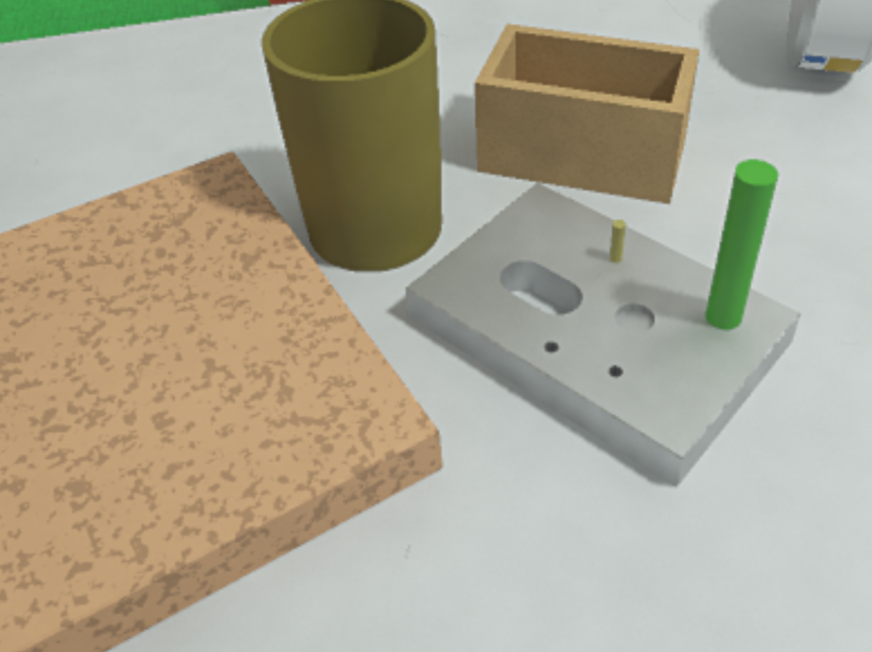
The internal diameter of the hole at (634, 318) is 1.3 centimeters.
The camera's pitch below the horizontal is 47°.
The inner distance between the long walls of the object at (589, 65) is 3.6 centimeters.
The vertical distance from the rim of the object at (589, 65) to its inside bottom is 3.9 centimeters.
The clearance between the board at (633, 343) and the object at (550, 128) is 1.8 centimeters.
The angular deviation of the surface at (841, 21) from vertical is 0°.
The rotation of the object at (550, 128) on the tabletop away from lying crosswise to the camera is 19°.
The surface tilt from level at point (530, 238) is 0°.
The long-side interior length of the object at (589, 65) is 7.1 centimeters.
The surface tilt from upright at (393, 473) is 0°.
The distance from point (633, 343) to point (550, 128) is 10.5 centimeters.
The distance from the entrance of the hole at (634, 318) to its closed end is 0.3 centimeters.
